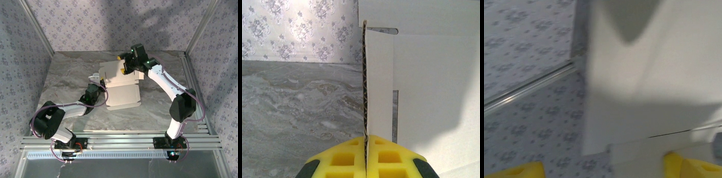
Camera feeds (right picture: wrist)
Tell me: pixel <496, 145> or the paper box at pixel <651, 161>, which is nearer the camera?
paper box at pixel <651, 161>
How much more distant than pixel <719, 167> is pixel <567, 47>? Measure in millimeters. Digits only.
629
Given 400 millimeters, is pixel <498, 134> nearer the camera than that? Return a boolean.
false
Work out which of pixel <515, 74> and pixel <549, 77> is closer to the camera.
pixel <515, 74>
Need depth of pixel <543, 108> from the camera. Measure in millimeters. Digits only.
726
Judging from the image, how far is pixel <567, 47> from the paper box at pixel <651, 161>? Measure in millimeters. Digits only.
570
